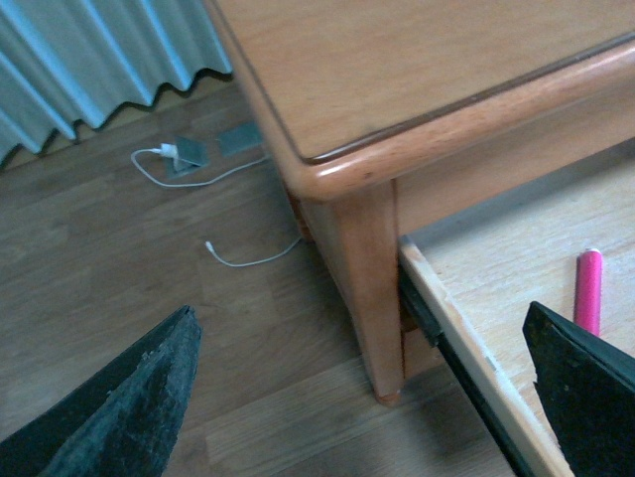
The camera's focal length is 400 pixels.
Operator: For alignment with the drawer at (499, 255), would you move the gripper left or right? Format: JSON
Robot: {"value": "right"}
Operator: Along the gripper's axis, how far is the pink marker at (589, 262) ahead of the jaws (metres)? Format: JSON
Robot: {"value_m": 0.201}
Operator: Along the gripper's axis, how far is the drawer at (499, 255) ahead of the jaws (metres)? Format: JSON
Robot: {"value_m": 0.228}
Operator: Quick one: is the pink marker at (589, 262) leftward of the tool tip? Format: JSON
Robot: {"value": false}
